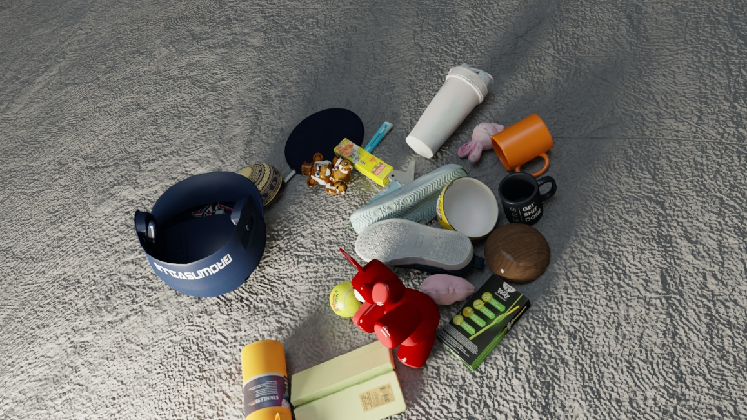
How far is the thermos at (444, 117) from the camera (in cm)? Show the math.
Edge pixels: (477, 68), (421, 156)
True size across the view: about 22.3 cm
Size in the image = sqrt((477 - 421)^2 + (156 - 68)^2) = 104 px
Focal length: about 590 px
Distance = focal length * true size / size in the image = 590 * 22.3 / 104 = 126.5 cm
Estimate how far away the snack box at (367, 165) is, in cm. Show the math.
Edge pixels: (335, 146), (388, 182)
True size across the view: about 13.8 cm
Size in the image = sqrt((388 - 335)^2 + (182 - 146)^2) = 64 px
Distance = focal length * true size / size in the image = 590 * 13.8 / 64 = 127.2 cm
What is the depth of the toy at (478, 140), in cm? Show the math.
Edge pixels: (500, 124), (470, 162)
True size across the view: about 10.0 cm
Size in the image = sqrt((500 - 470)^2 + (162 - 124)^2) = 48 px
Distance = focal length * true size / size in the image = 590 * 10.0 / 48 = 122.9 cm
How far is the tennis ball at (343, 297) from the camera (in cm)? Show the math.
Edge pixels: (335, 285), (352, 316)
True size across the view: about 6.5 cm
Size in the image = sqrt((352 - 335)^2 + (316 - 285)^2) = 35 px
Distance = focal length * true size / size in the image = 590 * 6.5 / 35 = 109.6 cm
